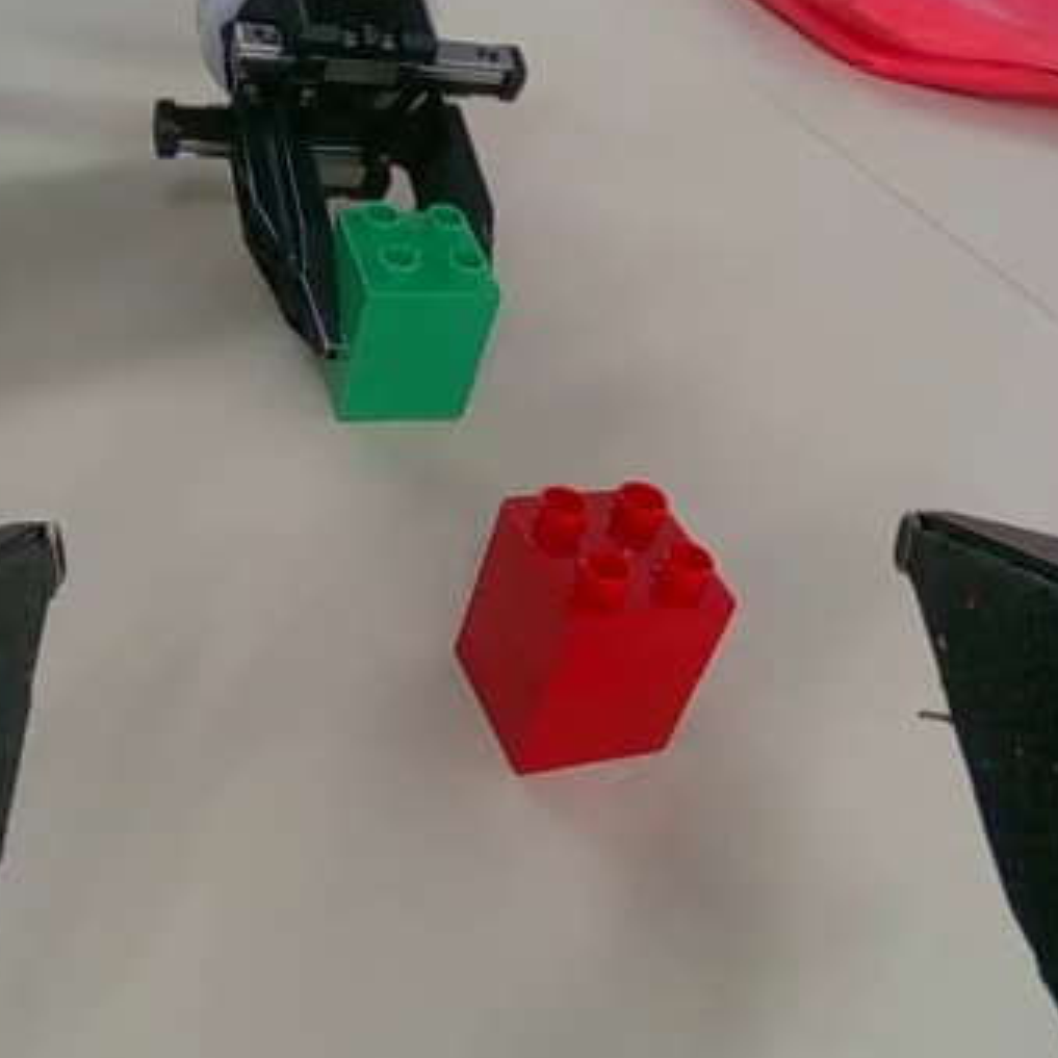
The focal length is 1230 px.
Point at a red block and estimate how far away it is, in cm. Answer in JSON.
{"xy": [597, 613], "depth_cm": 19.2}
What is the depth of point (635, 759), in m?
0.22
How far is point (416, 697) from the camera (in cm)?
22.1
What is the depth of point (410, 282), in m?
0.27
